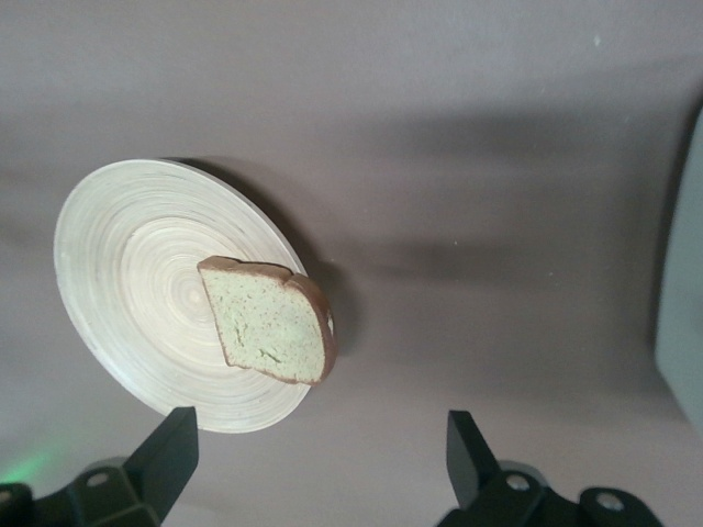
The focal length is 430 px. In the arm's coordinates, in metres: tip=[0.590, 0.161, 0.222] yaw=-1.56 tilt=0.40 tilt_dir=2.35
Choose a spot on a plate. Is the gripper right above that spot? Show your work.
Plate: at (132, 287)
Spot straight below the gripper: (416, 237)
Gap right in the picture ≈ -0.308 m
Gap up in the picture ≈ -0.082 m
Picture right, in the arm's axes = (cos(yaw), sin(yaw)) = (cos(-1.56), sin(-1.56)) = (0.011, -1.000)
Picture up, in the arm's axes = (-sin(yaw), cos(yaw)) = (1.000, 0.011)
Move = gap right · picture right + gap up · picture up = -0.308 · (0.011, -1.000) + (-0.082) · (1.000, 0.011) = (-0.085, 0.307) m
Target = tip + move = (0.590, 0.161) + (-0.085, 0.307) = (0.505, 0.468) m
Distance to move = √((-0.085)² + 0.307²) = 0.319 m
Lined up (within 0.02 m)? 0.319 ≥ 0.02, so no
